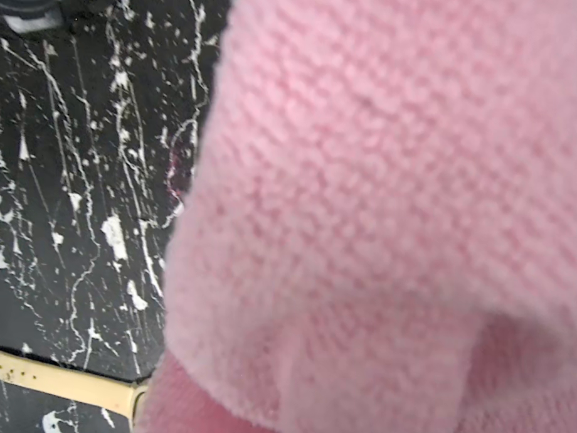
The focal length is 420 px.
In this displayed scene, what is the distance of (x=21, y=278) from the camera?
239mm

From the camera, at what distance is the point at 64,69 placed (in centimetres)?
20.6

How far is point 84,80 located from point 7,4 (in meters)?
0.036

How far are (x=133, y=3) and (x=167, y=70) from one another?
0.029 meters

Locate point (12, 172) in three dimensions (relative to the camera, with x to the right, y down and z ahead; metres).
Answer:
(-0.128, -0.020, 0.227)

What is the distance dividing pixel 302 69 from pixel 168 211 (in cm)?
16.0

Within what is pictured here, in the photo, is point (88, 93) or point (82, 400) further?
point (82, 400)

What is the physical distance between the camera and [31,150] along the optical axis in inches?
8.69

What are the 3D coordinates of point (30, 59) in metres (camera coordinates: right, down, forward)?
(-0.113, -0.067, 0.210)

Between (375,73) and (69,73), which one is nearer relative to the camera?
(375,73)

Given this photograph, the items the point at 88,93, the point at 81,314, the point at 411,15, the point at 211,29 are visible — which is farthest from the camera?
the point at 81,314

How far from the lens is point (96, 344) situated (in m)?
0.233

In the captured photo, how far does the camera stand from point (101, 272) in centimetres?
22.3

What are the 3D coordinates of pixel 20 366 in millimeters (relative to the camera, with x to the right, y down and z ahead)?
(-133, 70, 246)

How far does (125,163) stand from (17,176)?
59 mm

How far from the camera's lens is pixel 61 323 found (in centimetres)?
23.7

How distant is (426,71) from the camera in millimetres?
50

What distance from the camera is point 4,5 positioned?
0.579 ft

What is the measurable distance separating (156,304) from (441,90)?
0.192 m

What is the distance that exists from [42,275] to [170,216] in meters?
0.078

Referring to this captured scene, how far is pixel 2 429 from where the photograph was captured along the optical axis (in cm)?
26.6

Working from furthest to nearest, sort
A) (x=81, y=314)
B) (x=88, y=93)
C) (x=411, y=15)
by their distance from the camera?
1. (x=81, y=314)
2. (x=88, y=93)
3. (x=411, y=15)

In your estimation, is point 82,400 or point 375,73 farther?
point 82,400
